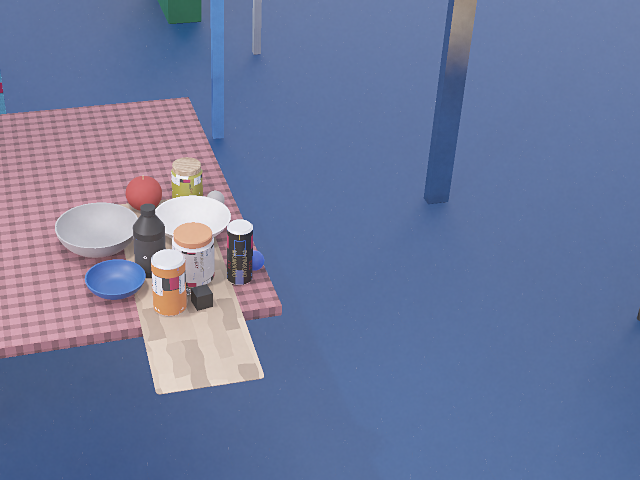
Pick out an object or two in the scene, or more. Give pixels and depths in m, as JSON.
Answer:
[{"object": "bottle", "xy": [148, 237], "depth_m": 2.079}, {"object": "jar", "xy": [195, 252], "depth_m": 2.063}]

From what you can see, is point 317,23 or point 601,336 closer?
point 601,336

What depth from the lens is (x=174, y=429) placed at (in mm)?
2652

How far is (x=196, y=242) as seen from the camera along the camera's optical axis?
6.749 feet

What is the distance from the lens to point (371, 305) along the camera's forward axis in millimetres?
3123

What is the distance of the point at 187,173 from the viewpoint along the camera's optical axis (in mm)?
2310

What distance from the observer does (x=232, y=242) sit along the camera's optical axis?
207.2cm

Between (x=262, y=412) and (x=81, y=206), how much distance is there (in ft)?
2.616

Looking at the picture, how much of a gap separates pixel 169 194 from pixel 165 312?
0.462 meters

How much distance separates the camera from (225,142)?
3909 millimetres

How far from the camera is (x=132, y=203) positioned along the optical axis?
231.3 cm

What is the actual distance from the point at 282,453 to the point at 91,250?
798 millimetres

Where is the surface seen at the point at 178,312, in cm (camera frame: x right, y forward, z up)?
(-28.0, 203.6, -14.3)

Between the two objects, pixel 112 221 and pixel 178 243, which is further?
pixel 112 221

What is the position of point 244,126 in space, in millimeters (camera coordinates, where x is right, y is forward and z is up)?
(-295, 4022, 443)

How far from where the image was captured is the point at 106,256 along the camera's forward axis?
7.112ft

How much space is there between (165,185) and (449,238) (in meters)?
1.287

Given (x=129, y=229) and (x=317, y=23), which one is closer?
(x=129, y=229)
